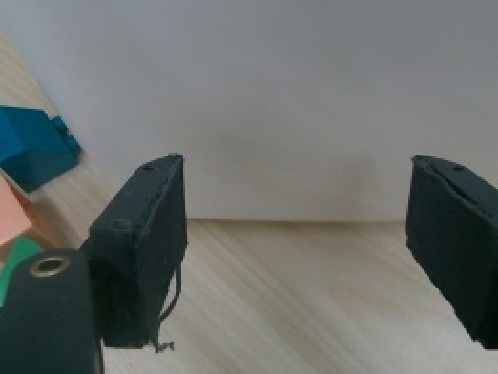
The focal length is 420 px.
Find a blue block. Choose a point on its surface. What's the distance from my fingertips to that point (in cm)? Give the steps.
Where the fingertips would meet: at (293, 188), depth: about 11.2 cm
Blue block: at (33, 145), depth: about 19.6 cm
Forward = object depth - fingertip depth = 19.6 - 11.2 = 8.4 cm
Right of the fingertips: about -11.6 cm
Down from the fingertips: about -1.4 cm
Straight-line distance = sqrt(forward^2 + right^2 + down^2) = sqrt(8.4^2 + (-11.6)^2 + (-1.4)^2) = 14.4 cm
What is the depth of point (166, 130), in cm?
12.8
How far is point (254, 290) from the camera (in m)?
0.189
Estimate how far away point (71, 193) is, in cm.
21.1
